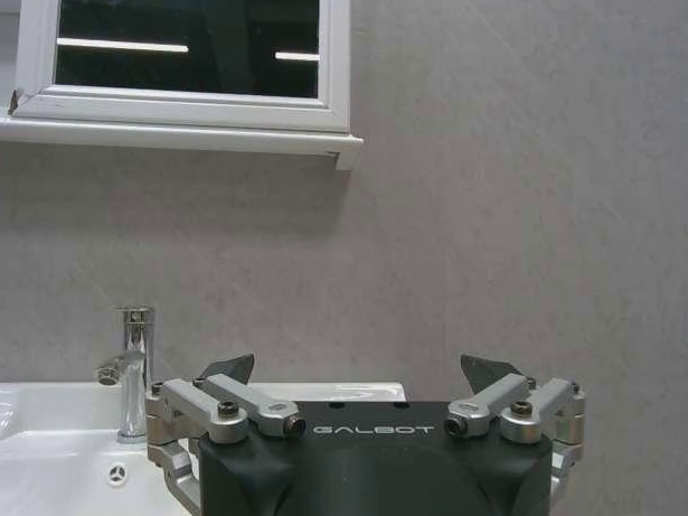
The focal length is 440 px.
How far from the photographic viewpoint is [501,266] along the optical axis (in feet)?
2.497

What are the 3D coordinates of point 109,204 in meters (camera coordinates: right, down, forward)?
(-0.381, -0.087, 0.699)

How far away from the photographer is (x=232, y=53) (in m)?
0.651

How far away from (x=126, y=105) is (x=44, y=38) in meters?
0.152

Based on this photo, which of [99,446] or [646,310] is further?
[646,310]

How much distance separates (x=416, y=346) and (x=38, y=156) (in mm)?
692

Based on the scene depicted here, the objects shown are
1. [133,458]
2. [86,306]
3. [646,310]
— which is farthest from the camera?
[646,310]

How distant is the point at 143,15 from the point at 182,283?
409 mm

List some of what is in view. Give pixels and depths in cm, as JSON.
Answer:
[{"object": "faucet", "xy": [133, 366], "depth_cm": 59.0}]

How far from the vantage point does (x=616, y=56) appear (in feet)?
2.700

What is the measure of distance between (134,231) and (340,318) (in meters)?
0.363

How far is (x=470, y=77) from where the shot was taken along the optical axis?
2.593ft

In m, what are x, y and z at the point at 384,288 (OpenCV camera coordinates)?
(0.067, 0.051, 0.736)

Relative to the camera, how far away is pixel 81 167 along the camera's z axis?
27.53 inches

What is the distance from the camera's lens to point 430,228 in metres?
0.755

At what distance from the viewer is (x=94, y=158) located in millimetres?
703

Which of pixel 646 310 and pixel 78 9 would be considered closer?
pixel 78 9

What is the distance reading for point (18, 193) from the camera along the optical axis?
0.684 metres
